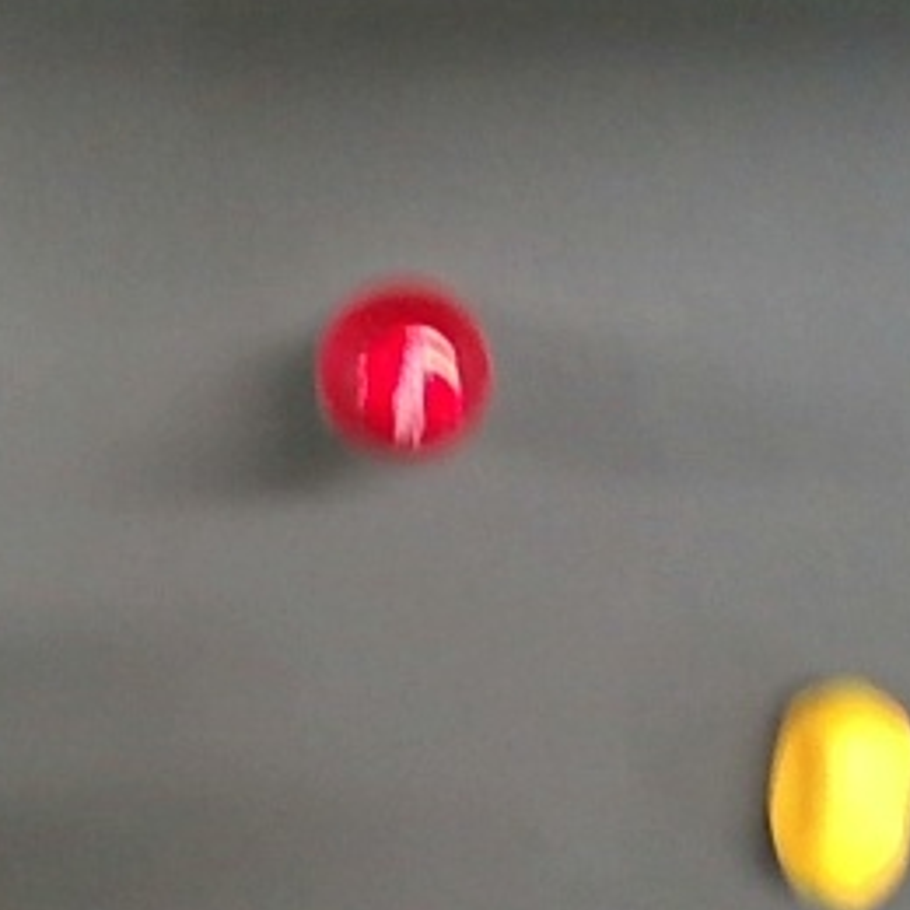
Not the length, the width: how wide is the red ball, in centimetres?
approximately 4.7 centimeters
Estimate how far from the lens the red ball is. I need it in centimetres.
approximately 33.2 centimeters
